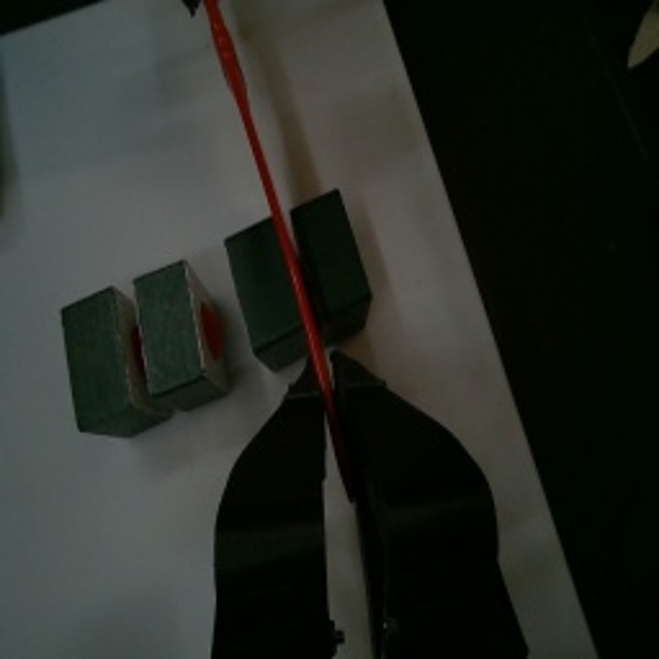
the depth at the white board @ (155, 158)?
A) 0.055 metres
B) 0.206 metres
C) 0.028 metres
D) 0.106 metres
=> B
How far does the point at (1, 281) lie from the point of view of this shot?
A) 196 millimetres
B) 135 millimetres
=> A
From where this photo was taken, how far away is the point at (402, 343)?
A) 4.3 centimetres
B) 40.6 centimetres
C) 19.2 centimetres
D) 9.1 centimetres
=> C
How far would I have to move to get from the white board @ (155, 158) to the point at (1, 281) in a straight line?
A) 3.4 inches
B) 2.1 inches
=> A
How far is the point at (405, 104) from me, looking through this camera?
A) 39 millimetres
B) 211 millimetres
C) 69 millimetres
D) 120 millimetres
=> B
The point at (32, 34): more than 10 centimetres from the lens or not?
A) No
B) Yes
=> B
